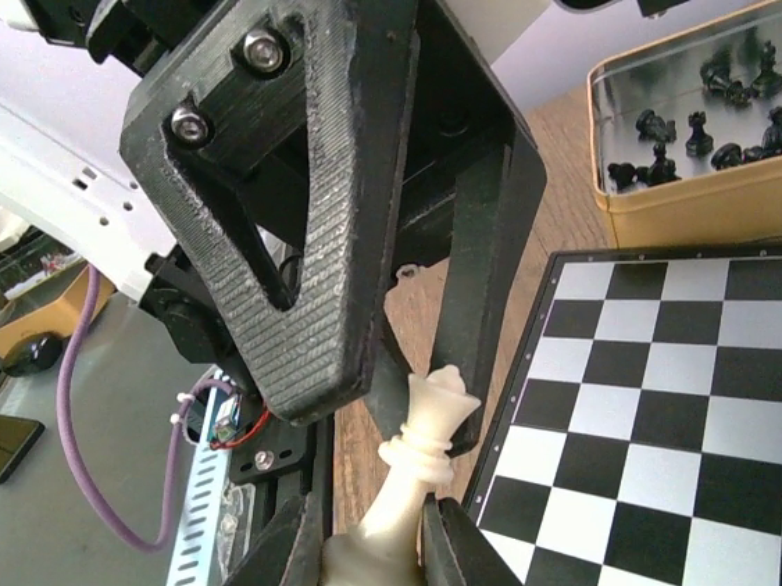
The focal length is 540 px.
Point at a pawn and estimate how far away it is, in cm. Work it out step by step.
Pixel: (700, 145)
Endpoints: (699, 111), (699, 156)
Apparent span = 156 - 111 = 45 px
Actual span: about 3.1 cm
Depth = focal length * actual span / apparent span = 540 * 3.1 / 45 = 37.2 cm
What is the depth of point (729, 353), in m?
0.277
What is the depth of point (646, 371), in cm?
29.3
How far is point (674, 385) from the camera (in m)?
0.280
